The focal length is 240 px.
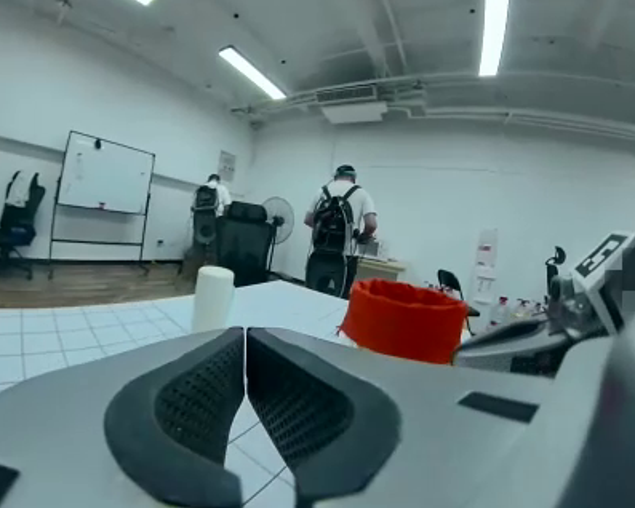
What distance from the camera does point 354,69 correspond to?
3.04 m

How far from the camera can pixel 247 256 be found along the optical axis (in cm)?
194.3

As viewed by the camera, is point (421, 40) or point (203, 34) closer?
point (203, 34)

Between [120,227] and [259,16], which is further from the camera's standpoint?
[120,227]

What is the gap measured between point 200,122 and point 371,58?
2858mm

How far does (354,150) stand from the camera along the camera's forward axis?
12.832 feet

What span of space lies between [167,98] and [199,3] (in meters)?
1.55

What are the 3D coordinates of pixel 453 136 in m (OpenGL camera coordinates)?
(2.117, 1.628, -3.323)

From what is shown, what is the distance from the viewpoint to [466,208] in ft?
10.92

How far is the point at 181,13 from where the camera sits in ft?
5.34

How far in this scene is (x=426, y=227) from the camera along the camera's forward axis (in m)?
3.55

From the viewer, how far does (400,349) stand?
1.097 ft

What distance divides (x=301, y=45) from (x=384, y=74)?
1.22 metres

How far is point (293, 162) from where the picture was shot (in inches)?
171.15

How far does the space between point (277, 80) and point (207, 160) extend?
6.044ft

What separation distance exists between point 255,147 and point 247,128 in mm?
453

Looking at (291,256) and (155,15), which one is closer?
(155,15)

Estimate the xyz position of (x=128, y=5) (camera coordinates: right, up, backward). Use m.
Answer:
(-1.911, 2.788, -1.244)

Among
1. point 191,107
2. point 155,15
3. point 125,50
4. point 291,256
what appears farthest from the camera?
point 291,256

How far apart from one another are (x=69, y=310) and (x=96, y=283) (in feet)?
8.18

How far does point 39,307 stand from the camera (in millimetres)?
1145

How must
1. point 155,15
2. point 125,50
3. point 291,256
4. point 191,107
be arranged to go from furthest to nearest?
point 291,256
point 191,107
point 125,50
point 155,15

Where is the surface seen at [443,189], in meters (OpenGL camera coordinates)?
(1.860, 0.863, -3.433)
